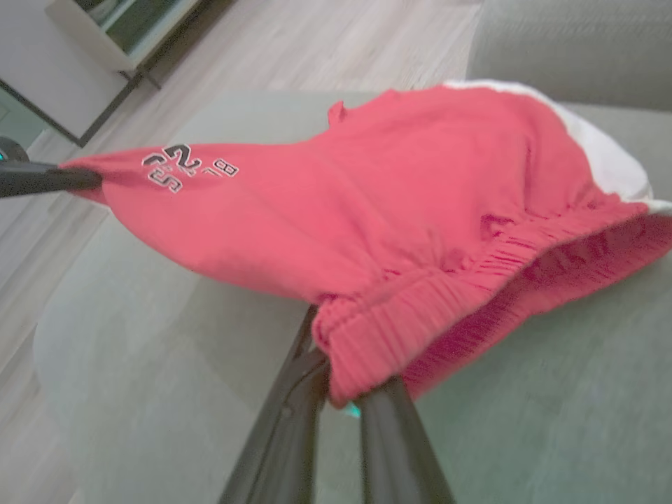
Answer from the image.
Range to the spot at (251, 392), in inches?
It's 9.5 in away.
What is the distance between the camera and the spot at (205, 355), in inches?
Looks like 11.1 in.
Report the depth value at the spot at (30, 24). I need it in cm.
Roughly 165.7 cm.
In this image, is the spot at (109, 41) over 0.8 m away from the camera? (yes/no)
yes
